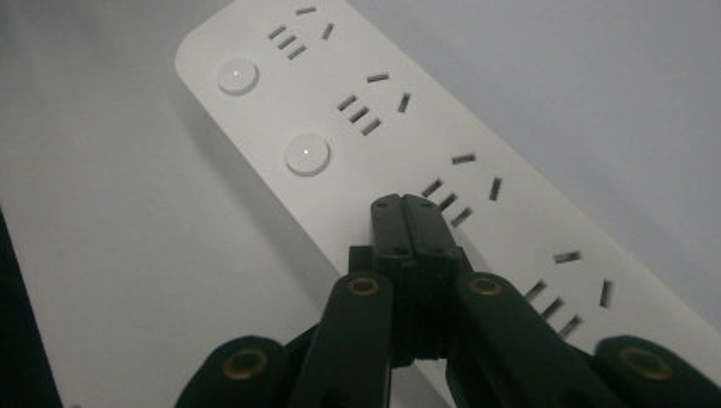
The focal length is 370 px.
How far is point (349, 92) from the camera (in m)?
0.129
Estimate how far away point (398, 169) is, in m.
0.119
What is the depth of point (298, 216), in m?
0.118
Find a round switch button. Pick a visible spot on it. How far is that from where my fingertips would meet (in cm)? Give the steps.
Where the fingertips would meet: at (388, 232), depth ≈ 11.2 cm
Round switch button: at (306, 150), depth ≈ 12.2 cm
Forward = object depth - fingertip depth = 12.2 - 11.2 = 1.0 cm
Right of the fingertips ≈ -2.6 cm
Down from the fingertips ≈ -2.6 cm
Straight-line distance = sqrt(forward^2 + right^2 + down^2) = sqrt(1.0^2 + (-2.6)^2 + (-2.6)^2) = 3.8 cm
